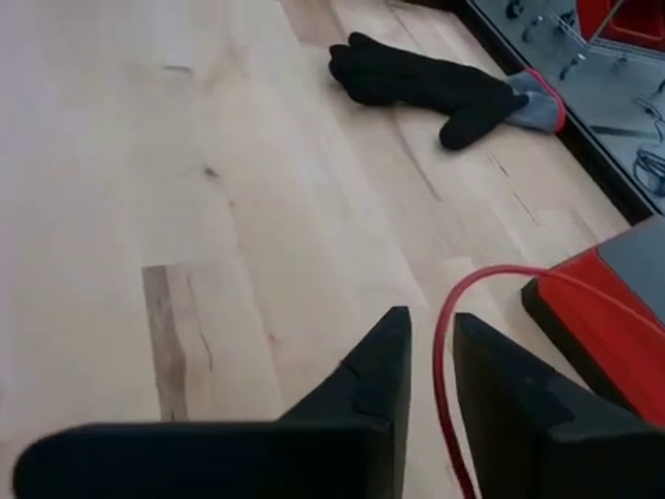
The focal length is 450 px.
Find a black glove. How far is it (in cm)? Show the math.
Pixel: (384, 75)
Edges: (336, 45), (497, 126)
Size in pixels = √((497 - 336)² + (126 - 45)²) = 180 px
Real size ≈ 14.5 cm
Distance = focal length × real size / size in pixels = 450 × 14.5 / 180 = 36.2 cm
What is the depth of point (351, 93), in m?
0.33
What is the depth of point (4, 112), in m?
0.22
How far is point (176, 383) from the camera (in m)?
0.17
